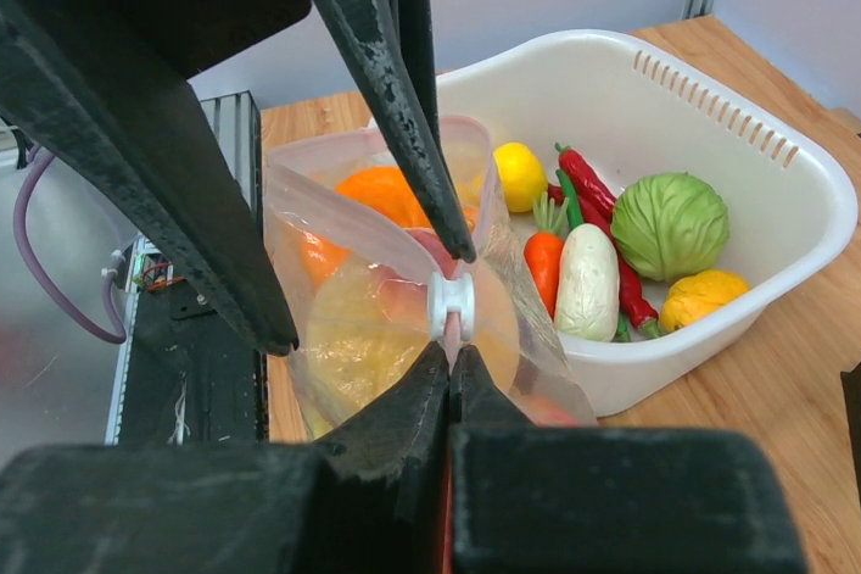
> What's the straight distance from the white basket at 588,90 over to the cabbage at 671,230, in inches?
It comes to 7.7 in.
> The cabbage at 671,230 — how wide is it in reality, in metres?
That'd be about 0.094 m.
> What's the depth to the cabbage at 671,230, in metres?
About 0.435 m.
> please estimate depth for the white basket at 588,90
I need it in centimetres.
That's 54.2 cm.
